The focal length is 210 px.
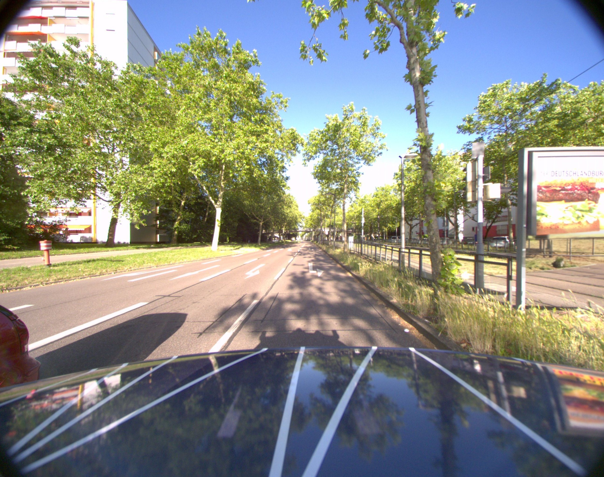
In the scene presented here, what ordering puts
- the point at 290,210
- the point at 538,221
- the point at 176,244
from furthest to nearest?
the point at 290,210 → the point at 176,244 → the point at 538,221

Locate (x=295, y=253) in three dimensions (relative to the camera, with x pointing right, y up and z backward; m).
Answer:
(-0.88, -1.42, -23.42)

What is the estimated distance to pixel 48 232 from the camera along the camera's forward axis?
1732 centimetres

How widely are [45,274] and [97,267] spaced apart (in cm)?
213

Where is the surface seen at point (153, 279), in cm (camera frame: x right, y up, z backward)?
(-681, -176, -966)

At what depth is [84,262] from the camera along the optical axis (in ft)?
39.0

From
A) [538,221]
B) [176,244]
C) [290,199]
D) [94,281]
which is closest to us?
[538,221]

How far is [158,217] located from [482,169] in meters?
42.5

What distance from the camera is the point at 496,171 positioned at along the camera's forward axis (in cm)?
2025

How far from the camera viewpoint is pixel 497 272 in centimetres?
370

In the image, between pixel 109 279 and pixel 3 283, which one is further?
pixel 109 279

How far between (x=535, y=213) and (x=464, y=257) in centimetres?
1502

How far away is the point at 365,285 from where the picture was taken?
21.9 feet

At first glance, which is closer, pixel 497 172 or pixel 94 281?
pixel 94 281

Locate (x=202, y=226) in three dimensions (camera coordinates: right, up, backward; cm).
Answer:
(-1793, 252, -3770)

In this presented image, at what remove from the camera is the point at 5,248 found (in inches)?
515

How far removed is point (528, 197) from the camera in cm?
323

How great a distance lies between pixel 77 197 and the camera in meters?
14.1

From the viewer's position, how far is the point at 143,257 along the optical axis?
15123 millimetres

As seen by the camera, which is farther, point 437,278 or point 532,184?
point 437,278

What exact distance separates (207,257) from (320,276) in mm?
12501

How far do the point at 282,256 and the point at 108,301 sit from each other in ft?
48.5

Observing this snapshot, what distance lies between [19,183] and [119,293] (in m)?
15.9
